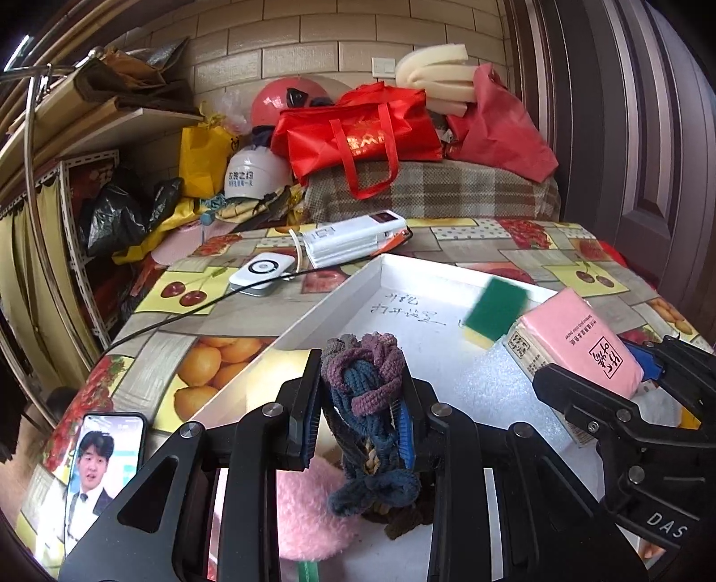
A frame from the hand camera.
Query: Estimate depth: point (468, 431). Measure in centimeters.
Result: The camera is 6.7 centimeters from point (468, 431).
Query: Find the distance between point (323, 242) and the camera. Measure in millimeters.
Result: The camera is 370 millimeters from point (323, 242).
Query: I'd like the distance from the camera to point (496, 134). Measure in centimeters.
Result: It's roughly 55.6 centimeters from the lens.
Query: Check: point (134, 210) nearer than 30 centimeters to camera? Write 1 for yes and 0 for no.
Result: 0
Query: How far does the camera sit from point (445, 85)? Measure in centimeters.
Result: That's 56.7 centimeters.
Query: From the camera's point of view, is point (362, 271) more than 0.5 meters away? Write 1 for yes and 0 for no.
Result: 0
